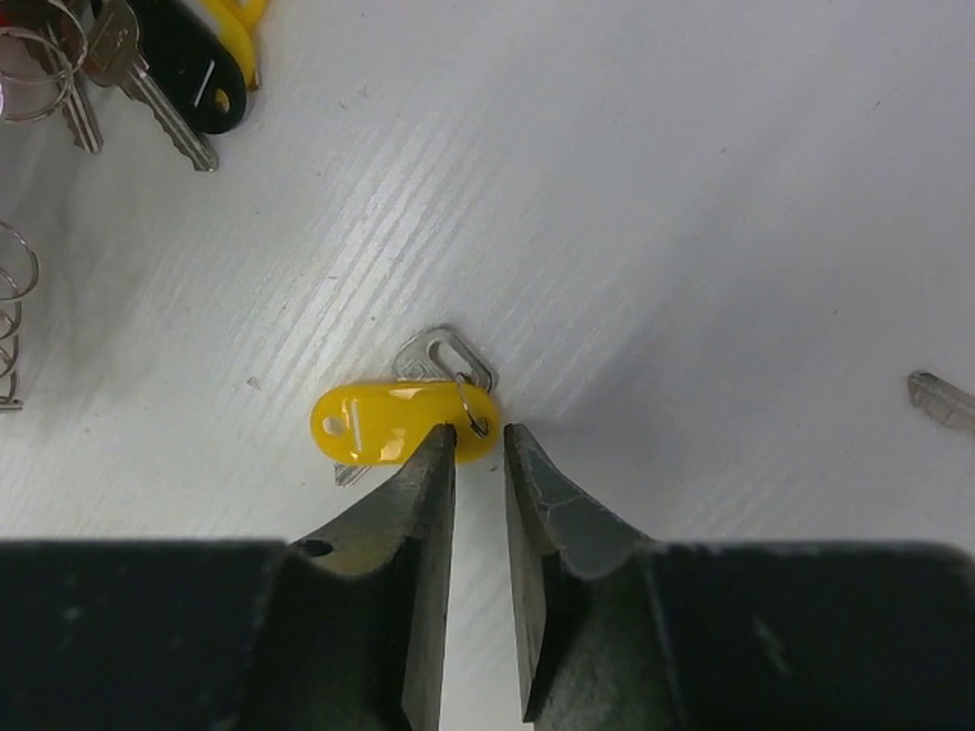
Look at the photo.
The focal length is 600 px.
Q: If a scanner read the photo column by column starting from the left, which would it reach first: the yellow tag at <363, 422> or the stamped key at <113, 64>?
A: the stamped key
Q: To pass between the yellow tag at <363, 422> and the stamped key at <113, 64> without going around either, which side of the yellow tag at <363, 422> should the fingers skim past, left or right?
A: left
